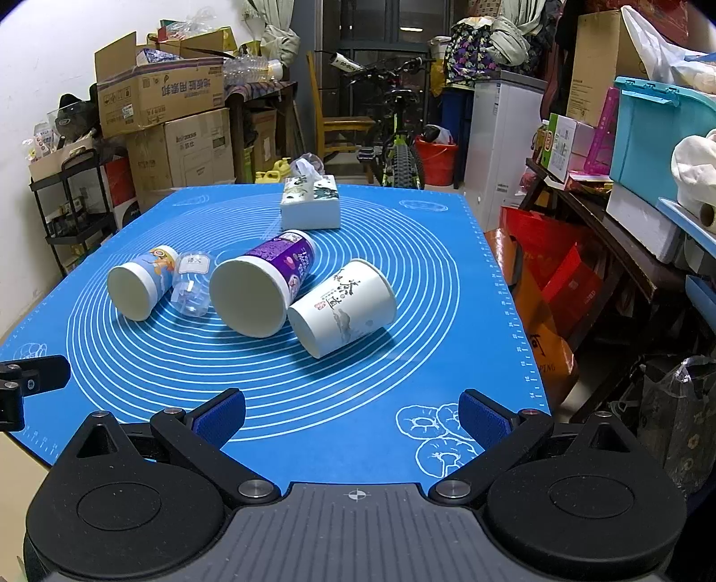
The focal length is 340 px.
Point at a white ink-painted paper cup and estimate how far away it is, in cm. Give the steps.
Location: (354, 301)
Opposite edges: (293, 330), (388, 282)
Apparent size = √((388 - 293)² + (330 - 282)²) = 106 px
Physical size ≈ 9.0 cm
Depth = focal length × physical size / apparent size = 340 × 9.0 / 106 = 28.9 cm
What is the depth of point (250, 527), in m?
0.05
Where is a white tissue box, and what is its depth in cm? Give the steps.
Location: (302, 211)
Opposite edges: (280, 204), (339, 201)
Apparent size = √((339 - 280)² + (204 - 201)²) = 59 px
Physical size ≈ 8.7 cm
Depth = focal length × physical size / apparent size = 340 × 8.7 / 59 = 50.1 cm
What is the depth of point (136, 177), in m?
1.00
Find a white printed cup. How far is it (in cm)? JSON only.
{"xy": [138, 284], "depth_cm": 29.6}
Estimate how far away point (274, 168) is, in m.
1.72
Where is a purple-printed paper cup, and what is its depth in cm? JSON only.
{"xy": [252, 288], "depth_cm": 28.1}
